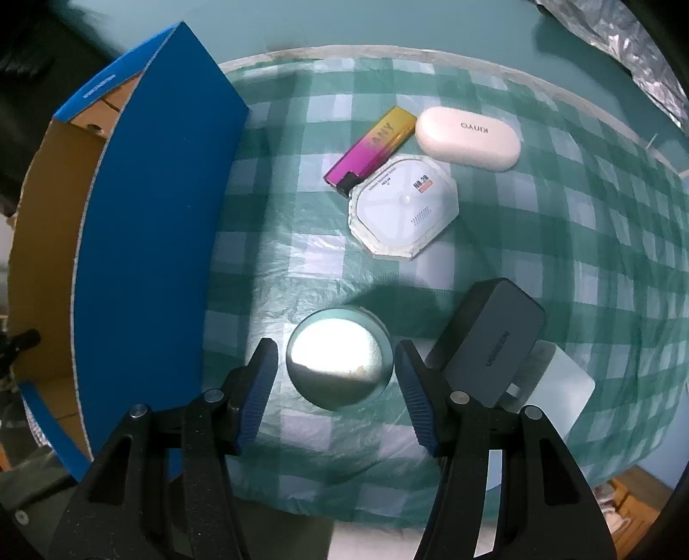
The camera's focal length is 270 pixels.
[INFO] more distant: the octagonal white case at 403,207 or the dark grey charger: The octagonal white case.
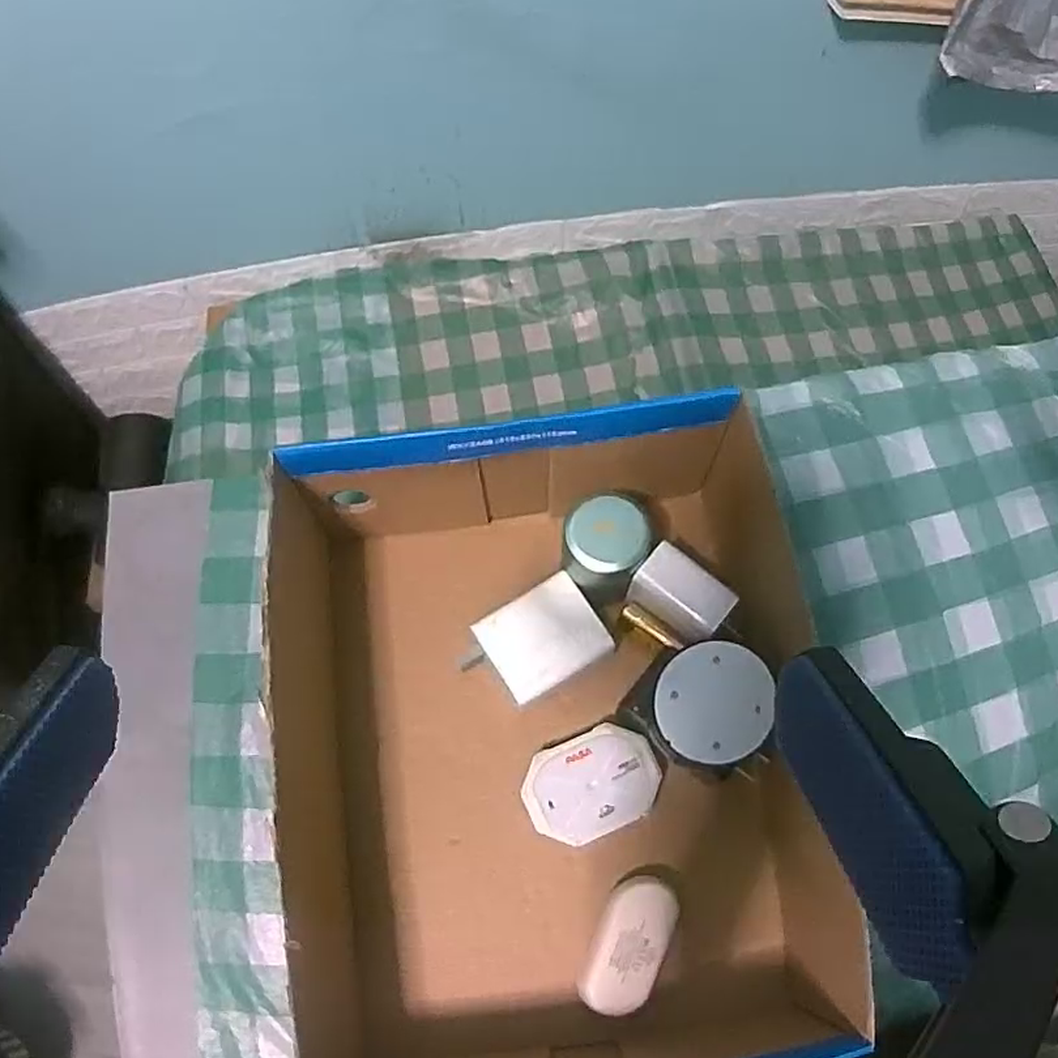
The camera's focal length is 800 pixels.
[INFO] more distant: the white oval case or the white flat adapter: The white flat adapter.
